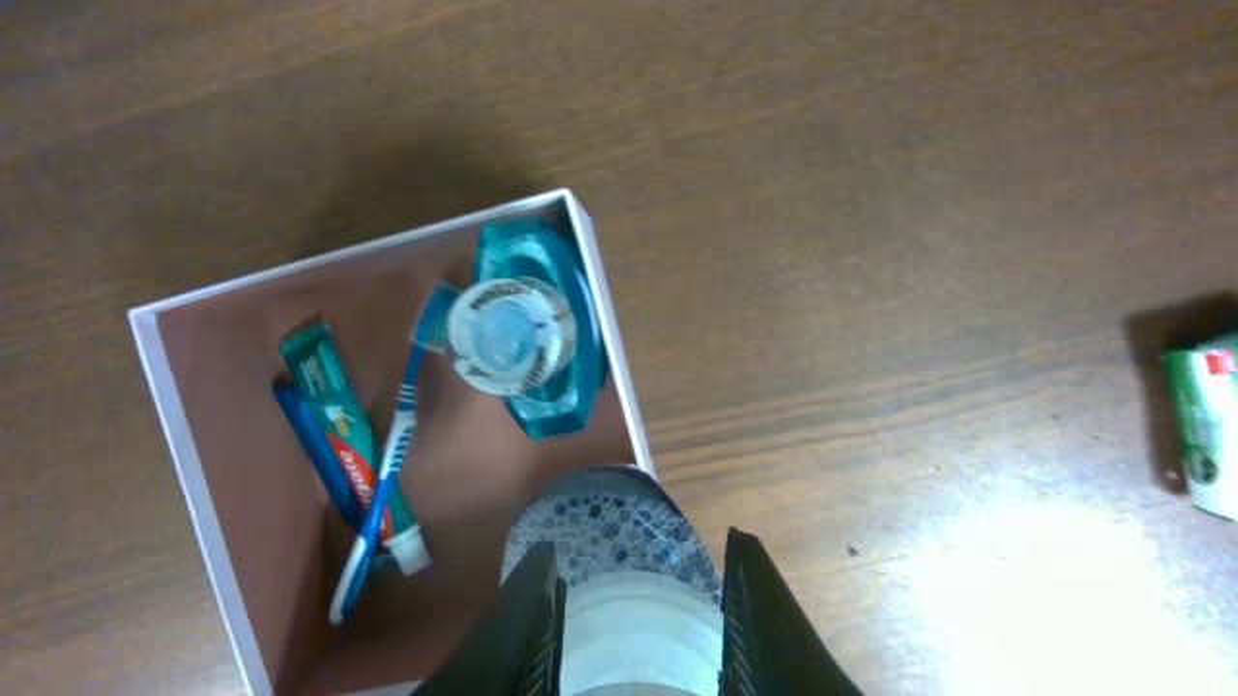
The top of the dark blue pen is 19 millimeters above the work surface.
